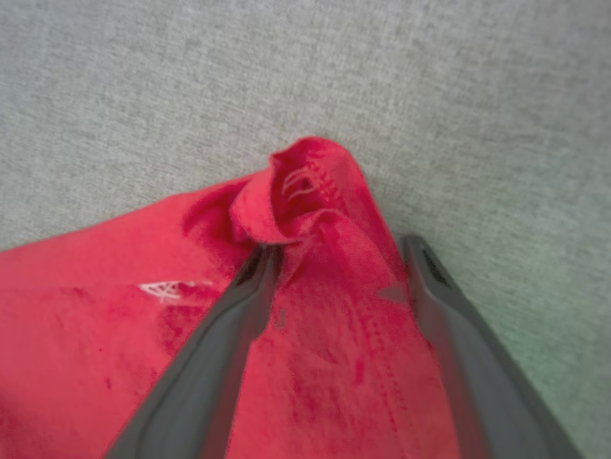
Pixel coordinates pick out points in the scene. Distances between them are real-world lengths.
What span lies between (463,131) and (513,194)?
22mm

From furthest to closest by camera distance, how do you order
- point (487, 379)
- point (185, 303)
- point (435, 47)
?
point (185, 303), point (435, 47), point (487, 379)

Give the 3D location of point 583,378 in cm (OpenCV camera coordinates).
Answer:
(8.1, 4.4, 8.1)

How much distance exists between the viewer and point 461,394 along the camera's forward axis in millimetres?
61

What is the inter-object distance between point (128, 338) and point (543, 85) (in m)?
0.15

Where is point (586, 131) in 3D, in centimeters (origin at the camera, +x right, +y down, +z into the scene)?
(7.4, -2.6, 7.4)

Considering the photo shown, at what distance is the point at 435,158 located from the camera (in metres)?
0.08

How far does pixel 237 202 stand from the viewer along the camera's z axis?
0.10 metres

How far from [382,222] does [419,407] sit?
0.190 ft

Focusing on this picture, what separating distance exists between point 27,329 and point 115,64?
0.351 ft

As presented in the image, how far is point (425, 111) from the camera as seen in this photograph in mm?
83

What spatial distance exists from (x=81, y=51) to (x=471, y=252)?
0.14 metres

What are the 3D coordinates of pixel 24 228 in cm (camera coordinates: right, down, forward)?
(-10.6, 0.0, 12.5)

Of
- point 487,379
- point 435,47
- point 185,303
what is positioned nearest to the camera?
point 487,379

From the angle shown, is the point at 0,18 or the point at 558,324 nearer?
the point at 558,324

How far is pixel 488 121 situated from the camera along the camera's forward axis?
0.260ft

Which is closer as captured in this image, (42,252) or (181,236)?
(181,236)

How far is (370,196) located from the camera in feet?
0.29

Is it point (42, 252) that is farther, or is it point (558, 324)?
point (42, 252)

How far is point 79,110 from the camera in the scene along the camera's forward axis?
0.11 m

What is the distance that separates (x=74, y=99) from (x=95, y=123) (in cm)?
1.2

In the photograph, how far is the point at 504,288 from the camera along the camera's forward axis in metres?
0.08

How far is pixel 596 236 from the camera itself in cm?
7.6
